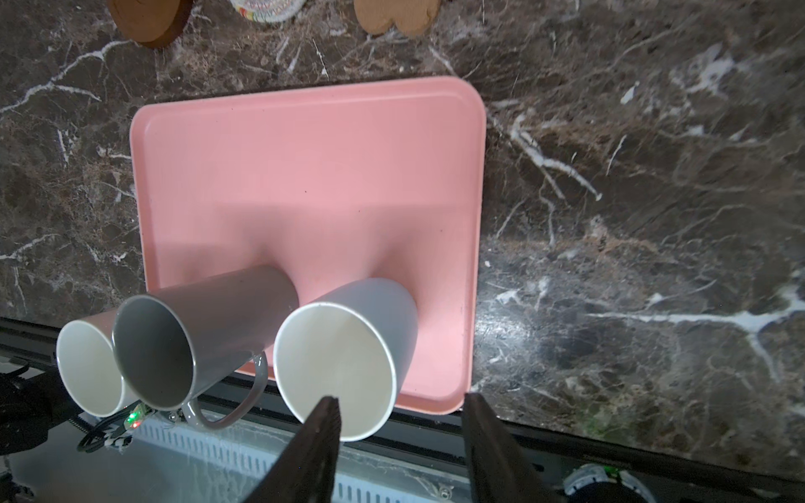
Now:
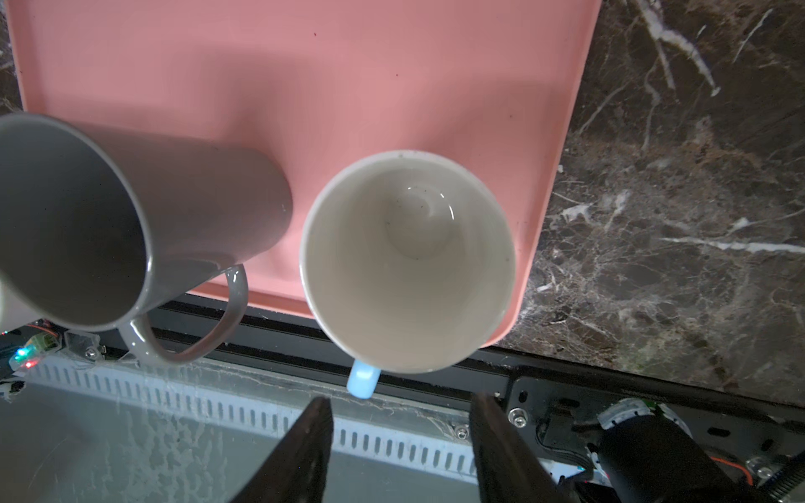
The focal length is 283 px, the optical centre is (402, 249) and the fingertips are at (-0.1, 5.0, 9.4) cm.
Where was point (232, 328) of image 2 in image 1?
[255, 400]
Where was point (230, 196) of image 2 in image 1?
[249, 312]
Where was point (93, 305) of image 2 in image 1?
[168, 395]
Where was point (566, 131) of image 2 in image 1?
[478, 241]
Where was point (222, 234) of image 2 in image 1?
[249, 332]
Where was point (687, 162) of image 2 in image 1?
[591, 251]
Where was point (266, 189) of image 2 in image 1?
[277, 295]
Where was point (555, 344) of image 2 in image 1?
[515, 410]
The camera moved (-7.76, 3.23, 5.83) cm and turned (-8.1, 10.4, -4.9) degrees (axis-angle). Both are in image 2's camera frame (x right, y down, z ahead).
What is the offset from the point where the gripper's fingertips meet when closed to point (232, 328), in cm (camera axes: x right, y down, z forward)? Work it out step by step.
In image 1: (255, 400)
Lens distortion: small
Without the rotation = (255, 400) rotated by (8.1, -10.4, 4.9) degrees = (183, 351)
Parallax in x = 183 − 232 = -49 px
Pixels from centre = 183 − 402 = -219 px
Depth = (focal length × move right − pixels from centre × move ahead) ÷ parallax = (283 × (-7.76) − (-219) × 5.83) ÷ (-49) = (-2196.08 − (-1276.77)) ÷ (-49) = -919.31 ÷ (-49) = 18.8 cm
Right of the camera ≈ -11.4 cm
Down from the camera ≈ 4.9 cm
Offset = (right, down, depth) − fingertips = (-11.4, 4.9, 18.8) − (-0.1, 5.0, 9.4) = (-11.3, -0.1, 9.4) cm
If I closed now, would that point be between the fingertips? no
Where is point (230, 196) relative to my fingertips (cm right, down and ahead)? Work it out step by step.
In image 1: (249, 312)
Lens distortion: small, but non-square pixels can throw off triangulation
Depth by eye ≈ 14.9 cm
Right of the camera ≈ -9.1 cm
Down from the camera ≈ -2.6 cm
Offset = (right, down, depth) − fingertips = (-9.1, -2.6, 14.9) − (-0.1, 5.0, 9.4) = (-9.0, -7.6, 5.5) cm
If I closed now, would that point be between the fingertips? no
